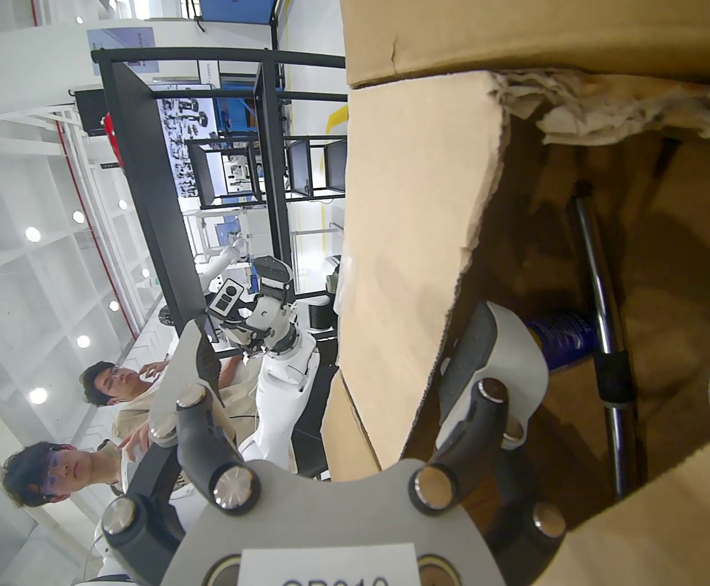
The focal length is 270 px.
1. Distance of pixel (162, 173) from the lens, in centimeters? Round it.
In camera coordinates, pixel (162, 173) has a depth of 77 centimeters.
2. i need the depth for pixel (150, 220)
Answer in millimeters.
Pixel (150, 220) lies at roughly 649 millimeters from the camera.
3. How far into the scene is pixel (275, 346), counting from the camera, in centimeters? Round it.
Looking through the camera, pixel (275, 346) is about 49 centimeters away.
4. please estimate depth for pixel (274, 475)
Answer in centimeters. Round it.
Relative to the camera, pixel (274, 475) sits at a depth of 6 centimeters.
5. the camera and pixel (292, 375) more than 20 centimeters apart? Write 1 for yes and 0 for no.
1
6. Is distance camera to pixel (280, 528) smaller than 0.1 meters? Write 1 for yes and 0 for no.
1
